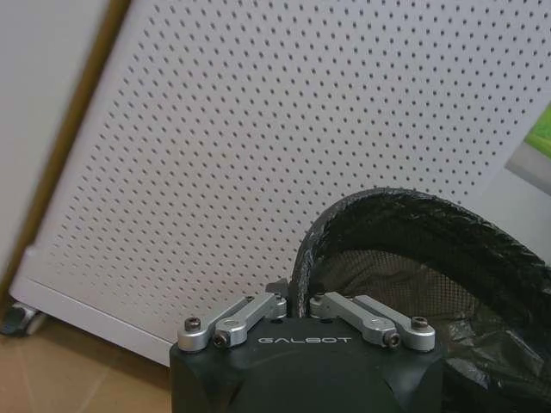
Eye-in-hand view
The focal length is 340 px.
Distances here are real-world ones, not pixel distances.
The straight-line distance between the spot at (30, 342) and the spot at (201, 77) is 55.1cm.
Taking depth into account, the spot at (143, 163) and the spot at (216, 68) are 18.9cm apart.
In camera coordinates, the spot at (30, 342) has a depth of 60.2cm.
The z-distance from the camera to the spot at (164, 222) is 57.6cm.
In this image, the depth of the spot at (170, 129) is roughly 53.0cm.
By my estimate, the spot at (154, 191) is 55.9cm from the camera.
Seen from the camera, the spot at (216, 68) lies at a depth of 50.5cm.
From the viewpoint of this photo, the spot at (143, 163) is 54.5cm away.
